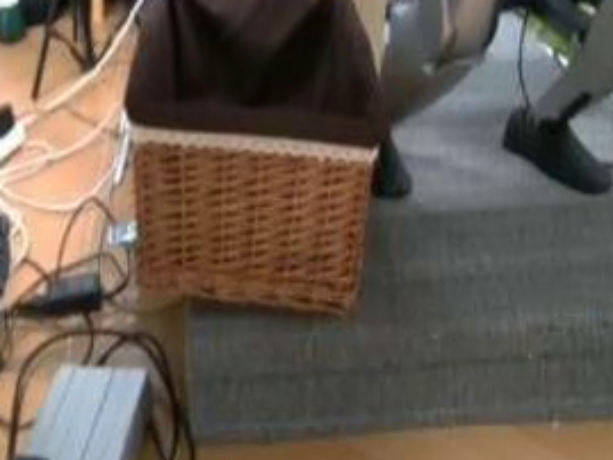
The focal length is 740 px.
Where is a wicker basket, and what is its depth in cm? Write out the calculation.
Location: (251, 219)
Endpoints: (138, 207), (364, 232)
Size in the image = √((364 − 138)² + (232 − 207)²) = 227 px
Actual size ≈ 29.1 cm
Distance = focal length × actual size ÷ size in the image = 740 × 29.1 ÷ 227 = 94.9 cm
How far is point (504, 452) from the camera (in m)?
0.959
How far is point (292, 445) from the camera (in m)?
0.984
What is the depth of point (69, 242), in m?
1.386
